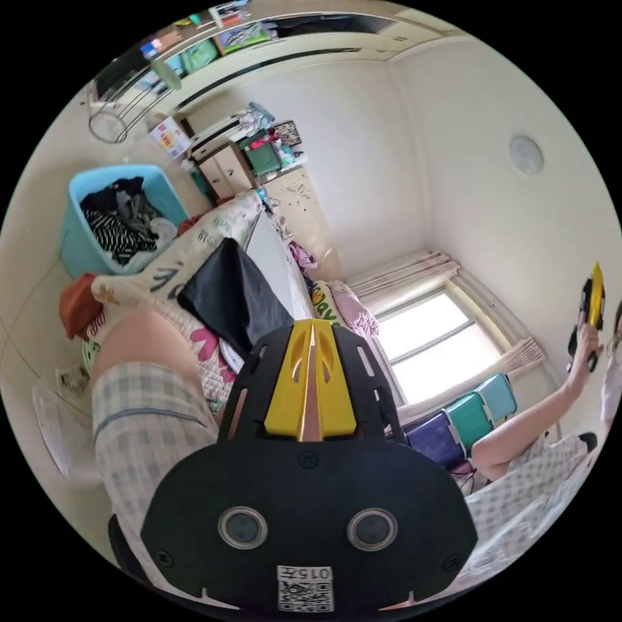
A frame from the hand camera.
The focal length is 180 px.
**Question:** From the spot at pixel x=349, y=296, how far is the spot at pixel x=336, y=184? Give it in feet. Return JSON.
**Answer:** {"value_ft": 5.8}

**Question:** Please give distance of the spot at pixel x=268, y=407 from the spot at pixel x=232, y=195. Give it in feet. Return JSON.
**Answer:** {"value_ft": 7.8}

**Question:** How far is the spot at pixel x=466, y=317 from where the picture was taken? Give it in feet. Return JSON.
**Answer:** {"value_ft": 8.0}

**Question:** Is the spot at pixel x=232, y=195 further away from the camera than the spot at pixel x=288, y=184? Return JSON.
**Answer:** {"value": false}

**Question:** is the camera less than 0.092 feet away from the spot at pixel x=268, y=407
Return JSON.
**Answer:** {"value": false}

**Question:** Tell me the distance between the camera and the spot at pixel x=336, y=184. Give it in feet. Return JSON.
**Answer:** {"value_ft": 7.8}

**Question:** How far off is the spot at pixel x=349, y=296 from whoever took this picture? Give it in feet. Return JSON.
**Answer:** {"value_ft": 7.7}

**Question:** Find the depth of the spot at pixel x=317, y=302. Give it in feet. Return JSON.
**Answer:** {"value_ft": 8.2}

